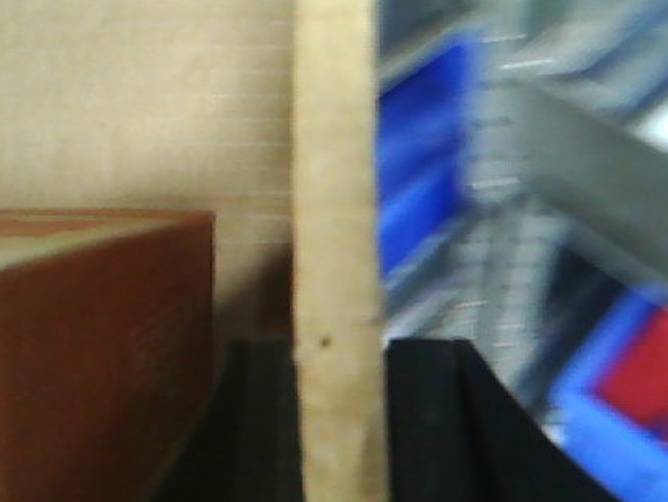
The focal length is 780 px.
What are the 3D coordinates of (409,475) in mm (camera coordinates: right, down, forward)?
(8, 23, 83)

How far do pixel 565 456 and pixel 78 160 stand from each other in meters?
0.21

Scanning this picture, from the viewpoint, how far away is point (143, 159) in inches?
10.11

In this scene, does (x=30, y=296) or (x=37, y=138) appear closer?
(x=30, y=296)

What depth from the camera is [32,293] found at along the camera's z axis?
0.411ft

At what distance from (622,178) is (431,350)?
15.40 inches

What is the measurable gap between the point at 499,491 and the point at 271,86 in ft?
0.65

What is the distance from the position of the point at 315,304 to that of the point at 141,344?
100 millimetres

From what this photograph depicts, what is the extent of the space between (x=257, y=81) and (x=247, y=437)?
184 millimetres

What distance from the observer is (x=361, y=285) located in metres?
0.08

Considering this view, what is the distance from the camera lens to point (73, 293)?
14.0cm

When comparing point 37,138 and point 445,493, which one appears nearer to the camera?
point 445,493

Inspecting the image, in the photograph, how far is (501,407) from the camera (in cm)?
9.3

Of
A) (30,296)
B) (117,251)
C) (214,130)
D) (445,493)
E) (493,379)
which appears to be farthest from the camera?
(214,130)

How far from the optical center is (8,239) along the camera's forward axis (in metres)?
0.15

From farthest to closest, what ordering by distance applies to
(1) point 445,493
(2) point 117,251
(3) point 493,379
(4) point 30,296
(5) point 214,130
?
1. (5) point 214,130
2. (2) point 117,251
3. (4) point 30,296
4. (3) point 493,379
5. (1) point 445,493

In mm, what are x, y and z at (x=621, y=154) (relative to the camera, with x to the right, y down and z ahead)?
(167, -56, 453)

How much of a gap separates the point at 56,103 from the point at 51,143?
0.01m

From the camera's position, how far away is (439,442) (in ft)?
0.29

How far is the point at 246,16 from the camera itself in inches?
9.90

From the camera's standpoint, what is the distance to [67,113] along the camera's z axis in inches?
10.32

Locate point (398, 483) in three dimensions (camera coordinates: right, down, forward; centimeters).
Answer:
(0.7, 2.4, 8.3)

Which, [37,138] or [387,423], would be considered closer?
[387,423]
